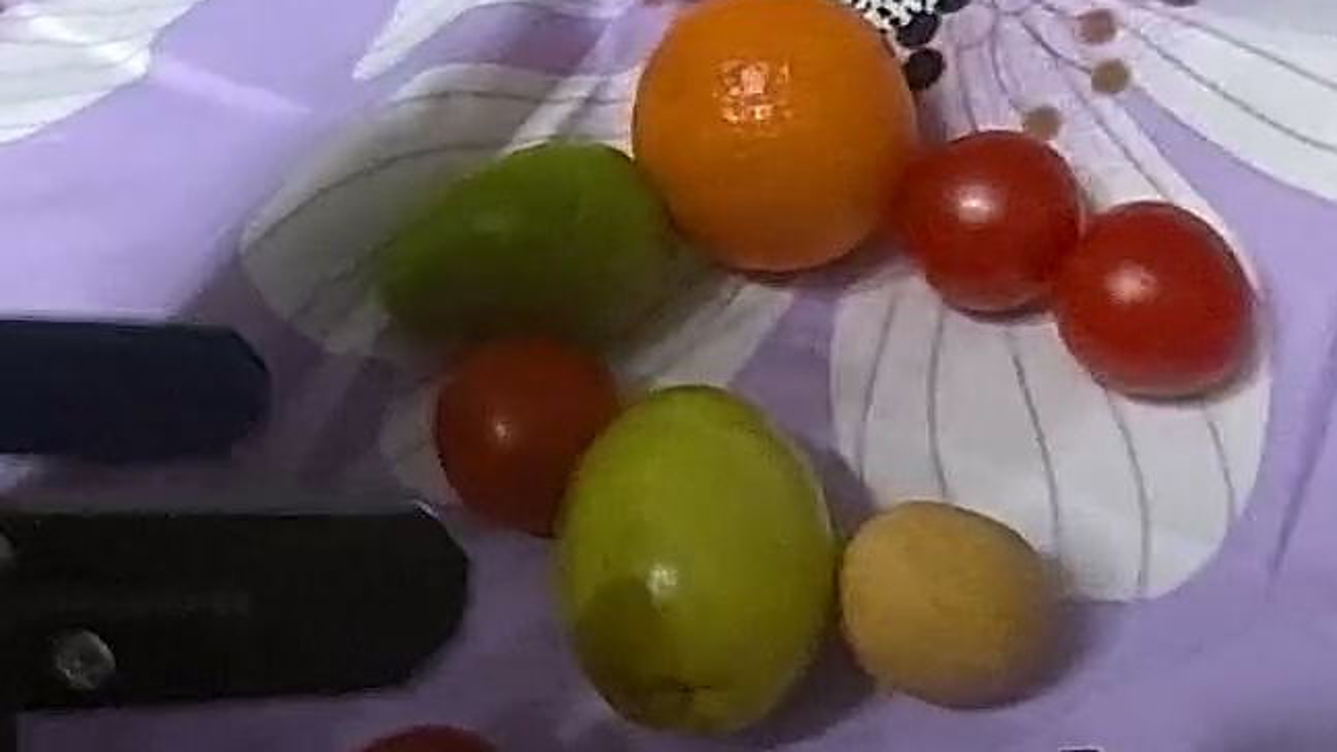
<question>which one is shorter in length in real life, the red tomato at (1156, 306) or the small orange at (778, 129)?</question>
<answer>The red tomato</answer>
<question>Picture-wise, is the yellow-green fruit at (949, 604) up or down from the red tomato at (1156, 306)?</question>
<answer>Down</answer>
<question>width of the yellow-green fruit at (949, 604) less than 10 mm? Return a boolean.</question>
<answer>False</answer>
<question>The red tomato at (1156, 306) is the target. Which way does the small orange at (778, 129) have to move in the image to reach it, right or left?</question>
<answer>Right</answer>
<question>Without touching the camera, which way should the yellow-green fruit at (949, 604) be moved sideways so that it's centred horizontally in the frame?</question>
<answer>Left</answer>
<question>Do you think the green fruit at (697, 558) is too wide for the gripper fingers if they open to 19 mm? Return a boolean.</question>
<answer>True</answer>
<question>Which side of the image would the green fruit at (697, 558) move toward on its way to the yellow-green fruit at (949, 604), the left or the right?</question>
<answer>Right</answer>
